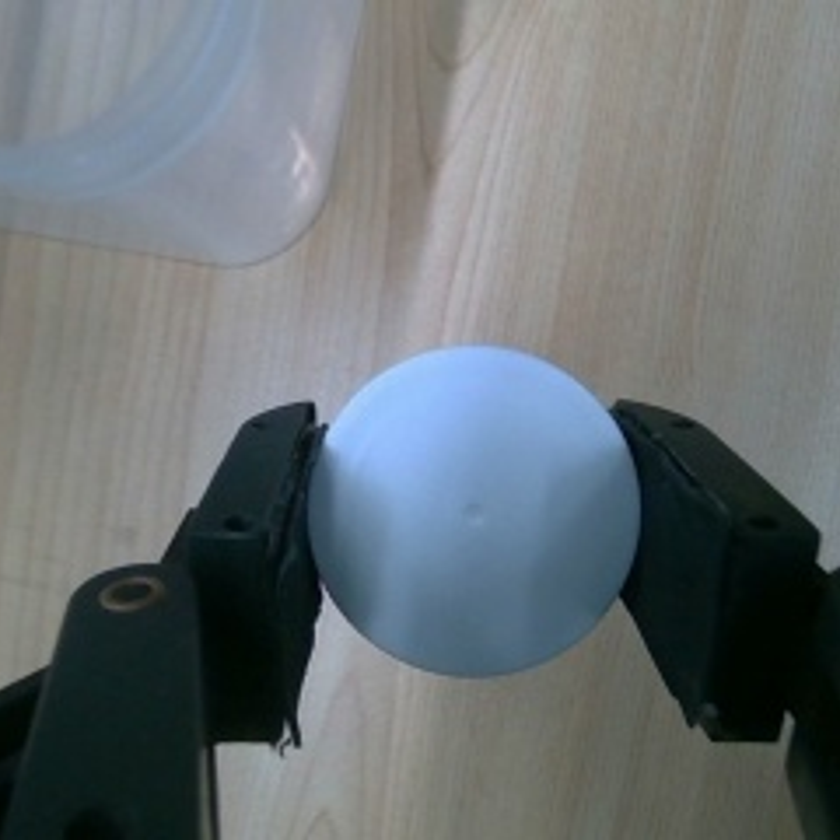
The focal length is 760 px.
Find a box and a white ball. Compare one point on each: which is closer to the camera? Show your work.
Box: pixel (120, 124), depth ≈ 21.7 cm
White ball: pixel (474, 509), depth ≈ 8.6 cm
Depths: 8.6 < 21.7
Answer: white ball
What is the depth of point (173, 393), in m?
0.217
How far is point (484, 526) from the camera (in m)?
0.086
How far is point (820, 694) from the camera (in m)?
0.069
